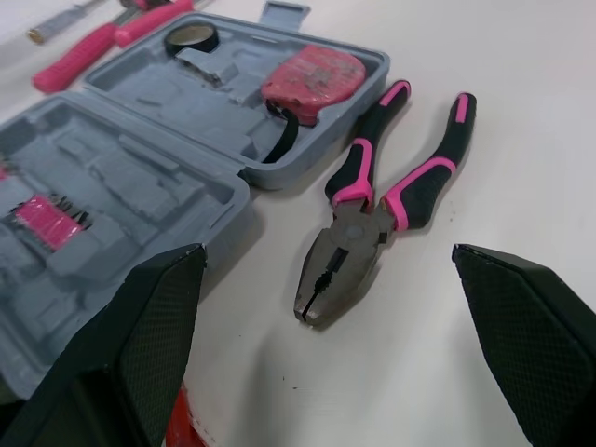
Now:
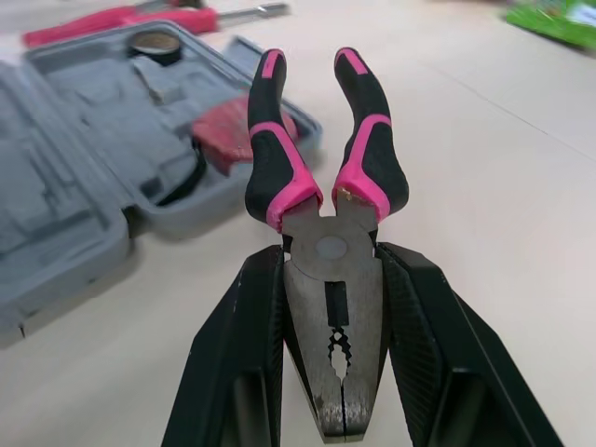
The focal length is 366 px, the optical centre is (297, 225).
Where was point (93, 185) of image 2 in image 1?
[200, 164]
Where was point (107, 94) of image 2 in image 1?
[166, 93]
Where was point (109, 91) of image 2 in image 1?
[167, 90]
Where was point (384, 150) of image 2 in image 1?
on the gripper
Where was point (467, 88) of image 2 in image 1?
out of view
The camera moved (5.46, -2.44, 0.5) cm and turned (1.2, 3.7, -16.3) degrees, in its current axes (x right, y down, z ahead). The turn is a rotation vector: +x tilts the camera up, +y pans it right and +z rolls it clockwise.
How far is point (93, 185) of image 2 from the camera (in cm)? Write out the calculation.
Same point in image 1: (200, 164)
Lens distortion: small
Without the rotation = (200, 164) rotated by (-1.2, -3.7, 16.3) degrees = (195, 142)
Parallax in x = 195 - 93 = 102 px
Pixels from centre = 195 - 297 = -102 px
Depth = (focal length * move right - pixels from centre * move ahead) / parallax = (366 * 5.46 - (-102) * 0.5) / 102 = (1998.36 - (-51)) / 102 = 2049.36 / 102 = 20.1 cm
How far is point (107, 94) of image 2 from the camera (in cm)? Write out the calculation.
Same point in image 1: (166, 93)
Lens distortion: small
Without the rotation = (166, 93) rotated by (-1.2, -3.7, 16.3) degrees = (183, 64)
Parallax in x = 183 - 107 = 76 px
Pixels from centre = 183 - 297 = -114 px
Depth = (focal length * move right - pixels from centre * move ahead) / parallax = (366 * 5.46 - (-114) * 0.5) / 76 = (1998.36 - (-57)) / 76 = 2055.36 / 76 = 27.0 cm
